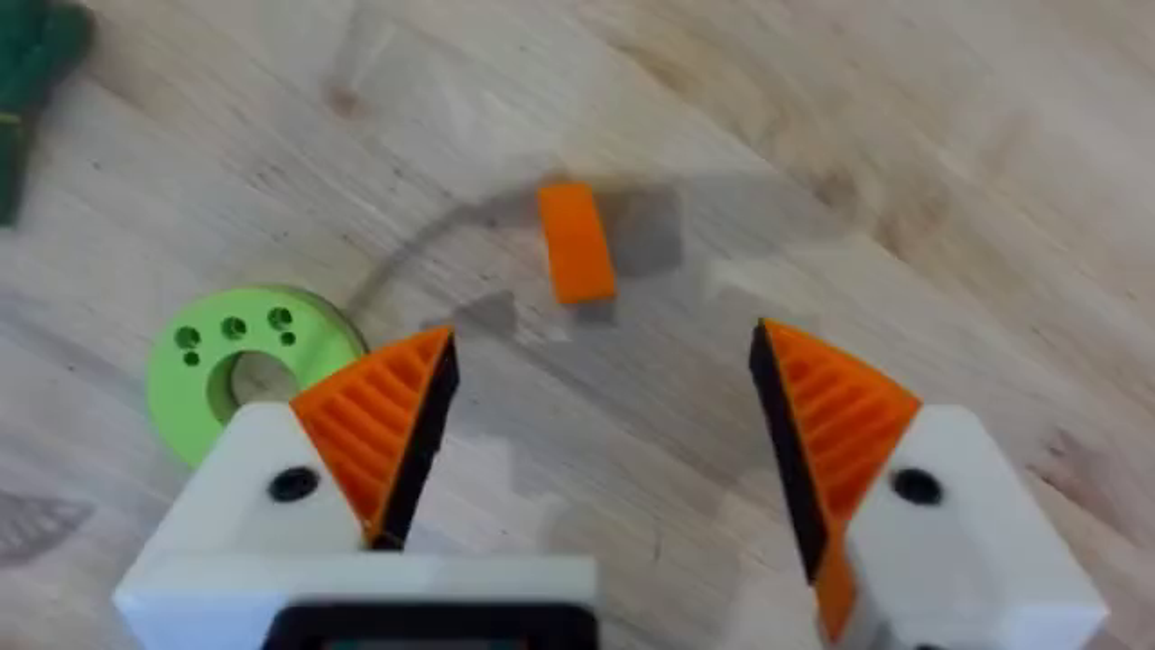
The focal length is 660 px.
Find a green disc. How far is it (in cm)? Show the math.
Location: (278, 322)
Edge pixels: (151, 412), (320, 300)
Span in the image = sqrt((320 - 151)^2 + (412 - 300)^2) = 203 px
True span: about 8.5 cm
Distance = focal length * true span / span in the image = 660 * 8.5 / 203 = 27.6 cm
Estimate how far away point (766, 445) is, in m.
0.322
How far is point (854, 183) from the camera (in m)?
0.308
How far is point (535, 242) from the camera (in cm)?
30.0
